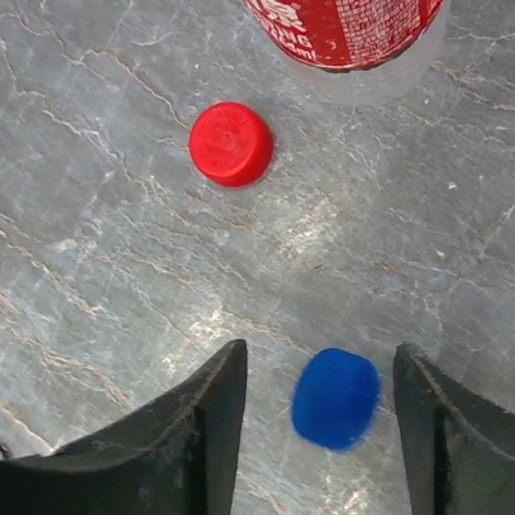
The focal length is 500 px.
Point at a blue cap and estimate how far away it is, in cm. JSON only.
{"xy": [335, 395], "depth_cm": 18.3}
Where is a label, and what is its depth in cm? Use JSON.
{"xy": [327, 28], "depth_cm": 12.5}
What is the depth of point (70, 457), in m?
0.069
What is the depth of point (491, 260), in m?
0.183
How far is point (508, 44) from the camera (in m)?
0.183
